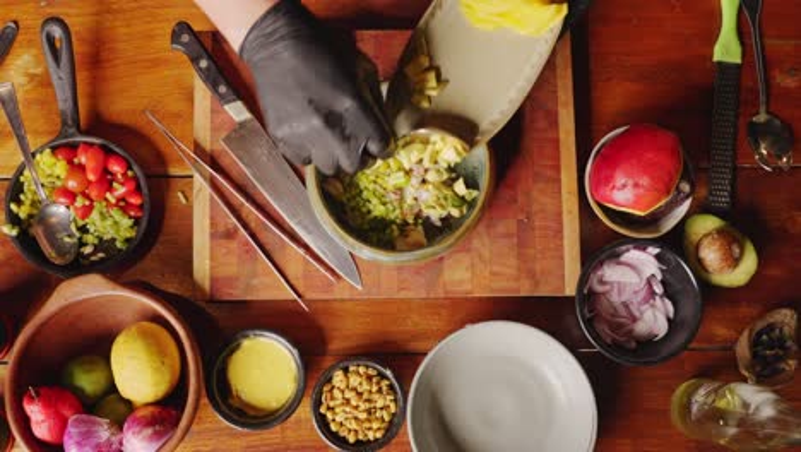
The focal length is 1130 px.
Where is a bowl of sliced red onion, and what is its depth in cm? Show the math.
Pixel: (639, 302)
Edge pixels: (591, 259), (687, 344)
Size in the image = sqrt((687 - 591)**2 + (344 - 259)**2) = 128 px
Real size ~ 12.7 cm
Depth = focal length * real size / size in the image = 1130 * 12.7 / 128 = 112.1 cm
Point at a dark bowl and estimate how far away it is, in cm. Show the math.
Pixel: (675, 293)
Edge pixels: (577, 285), (699, 322)
Size in the image = sqrt((699 - 577)**2 + (322 - 285)**2) = 127 px
Real size ~ 12.4 cm
Depth = focal length * real size / size in the image = 1130 * 12.4 / 127 = 110.3 cm
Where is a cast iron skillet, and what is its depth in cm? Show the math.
Pixel: (71, 137)
Edge pixels: (57, 17), (84, 271)
Size in the image = sqrt((84 - 57)**2 + (271 - 17)**2) = 255 px
Real size ~ 25.9 cm
Depth = focal length * real size / size in the image = 1130 * 25.9 / 255 = 114.8 cm
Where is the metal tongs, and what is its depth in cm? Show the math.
Pixel: (226, 208)
Edge pixels: (146, 110), (307, 310)
Size in the image = sqrt((307 - 146)**2 + (310 - 110)**2) = 257 px
Real size ~ 26.4 cm
Depth = focal length * real size / size in the image = 1130 * 26.4 / 257 = 116.1 cm
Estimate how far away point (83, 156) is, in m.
1.13
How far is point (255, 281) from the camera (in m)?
1.14
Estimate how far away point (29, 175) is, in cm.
113.7
